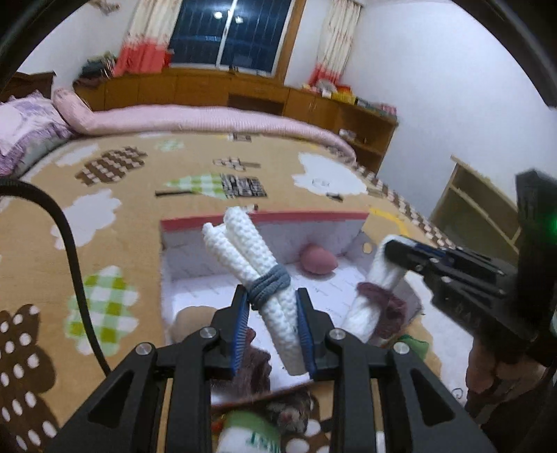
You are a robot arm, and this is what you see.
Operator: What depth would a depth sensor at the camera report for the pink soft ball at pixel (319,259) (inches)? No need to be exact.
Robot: About 11 inches from the camera.
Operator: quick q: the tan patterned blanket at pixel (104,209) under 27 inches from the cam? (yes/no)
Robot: Yes.
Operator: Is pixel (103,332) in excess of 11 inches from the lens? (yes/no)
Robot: No.
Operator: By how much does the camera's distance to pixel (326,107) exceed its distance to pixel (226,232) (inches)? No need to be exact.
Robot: Pixel (326,107) is 68 inches farther back.
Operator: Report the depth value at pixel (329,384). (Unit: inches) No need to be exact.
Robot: 7 inches, roughly.
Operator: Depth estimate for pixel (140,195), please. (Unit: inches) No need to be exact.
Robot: 14 inches, roughly.
